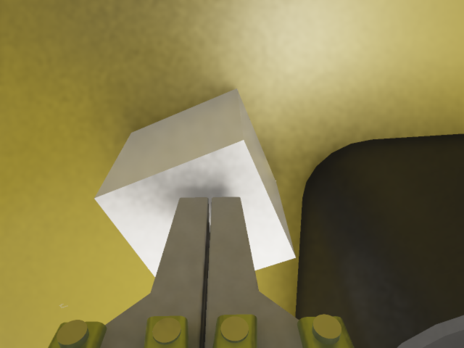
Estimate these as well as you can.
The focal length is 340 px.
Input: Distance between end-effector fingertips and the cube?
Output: 1.7 cm.
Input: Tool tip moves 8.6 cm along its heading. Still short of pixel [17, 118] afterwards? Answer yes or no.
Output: No.
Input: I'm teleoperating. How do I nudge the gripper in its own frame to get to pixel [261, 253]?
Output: Right by 1.7 cm; down by 2.1 cm; forward by 1.0 cm.
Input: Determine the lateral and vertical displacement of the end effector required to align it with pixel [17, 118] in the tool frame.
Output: Left by 8.3 cm; up by 1.2 cm.
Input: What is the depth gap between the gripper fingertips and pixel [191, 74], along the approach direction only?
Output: 5.8 cm.
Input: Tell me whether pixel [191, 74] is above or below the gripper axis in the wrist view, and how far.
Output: Up by 3.0 cm.
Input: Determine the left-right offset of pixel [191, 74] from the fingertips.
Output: Left by 0.9 cm.
